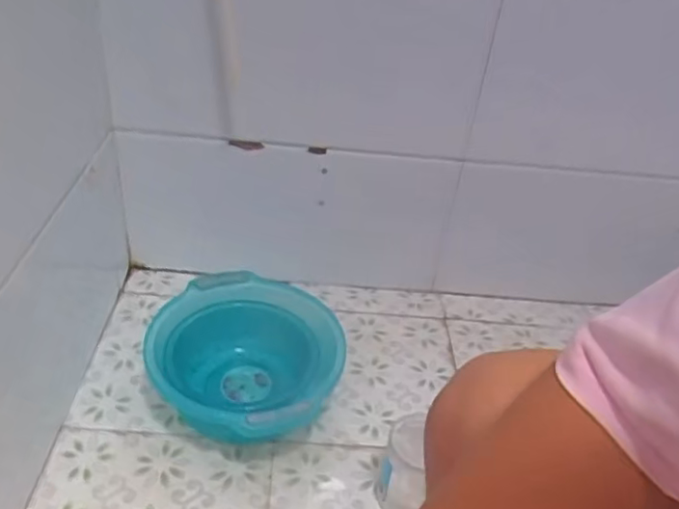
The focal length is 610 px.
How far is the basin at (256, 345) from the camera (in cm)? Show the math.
Edge pixels: (142, 353), (346, 353)
Actual span ~ 31.8 cm
Span in the image = 346 - 142 = 204 px
Depth = focal length * actual span / span in the image = 610 * 31.8 / 204 = 95.1 cm
